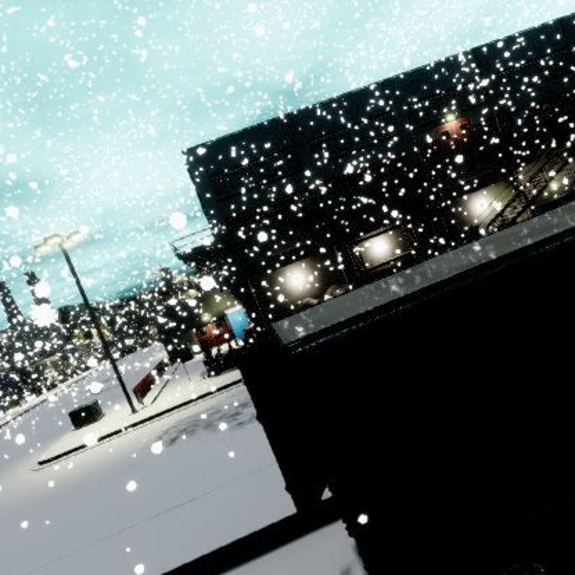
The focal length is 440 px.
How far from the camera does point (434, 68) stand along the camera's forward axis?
3539cm

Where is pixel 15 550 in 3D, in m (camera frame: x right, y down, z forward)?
(-7.52, 7.31, 11.98)

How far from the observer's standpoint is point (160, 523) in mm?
9671

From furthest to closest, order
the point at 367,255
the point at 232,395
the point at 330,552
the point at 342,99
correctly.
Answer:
the point at 367,255 → the point at 342,99 → the point at 232,395 → the point at 330,552

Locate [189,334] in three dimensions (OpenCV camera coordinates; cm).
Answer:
(-903, 444, 4065)

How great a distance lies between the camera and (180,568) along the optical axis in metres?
7.71

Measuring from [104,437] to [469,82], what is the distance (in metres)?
36.0

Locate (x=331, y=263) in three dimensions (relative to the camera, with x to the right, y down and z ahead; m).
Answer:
(3.42, -1.71, 34.23)

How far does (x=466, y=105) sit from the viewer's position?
3582 centimetres

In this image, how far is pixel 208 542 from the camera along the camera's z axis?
8.11m

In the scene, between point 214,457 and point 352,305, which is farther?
point 214,457

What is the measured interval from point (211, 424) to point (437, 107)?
1207 inches

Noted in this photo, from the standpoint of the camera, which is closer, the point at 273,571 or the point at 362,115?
the point at 273,571

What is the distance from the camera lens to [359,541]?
4466 mm

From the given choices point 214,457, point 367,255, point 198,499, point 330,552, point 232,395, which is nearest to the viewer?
point 330,552

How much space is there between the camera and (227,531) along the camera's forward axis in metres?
8.23

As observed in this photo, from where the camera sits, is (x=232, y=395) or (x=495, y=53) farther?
(x=495, y=53)

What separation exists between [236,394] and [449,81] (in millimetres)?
30093

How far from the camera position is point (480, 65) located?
35.7m

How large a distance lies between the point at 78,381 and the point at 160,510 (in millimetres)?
65550

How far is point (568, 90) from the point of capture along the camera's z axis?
36.8 meters

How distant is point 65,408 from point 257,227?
2621 cm

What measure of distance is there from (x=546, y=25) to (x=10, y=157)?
144 feet
